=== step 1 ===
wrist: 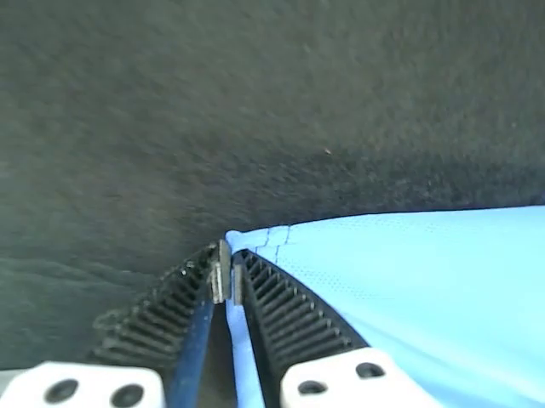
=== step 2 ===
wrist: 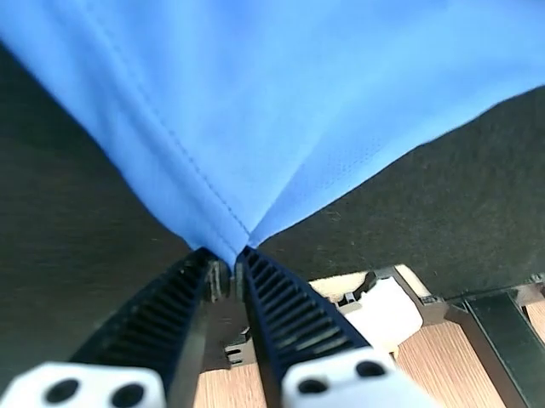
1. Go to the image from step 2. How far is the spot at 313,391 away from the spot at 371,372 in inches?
Looks like 0.5 inches.
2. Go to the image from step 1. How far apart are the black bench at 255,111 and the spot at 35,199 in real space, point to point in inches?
About 3.7 inches.
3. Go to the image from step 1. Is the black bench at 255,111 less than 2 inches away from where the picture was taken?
Nope.
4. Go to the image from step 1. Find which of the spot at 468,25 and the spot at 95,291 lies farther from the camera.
The farther one is the spot at 95,291.
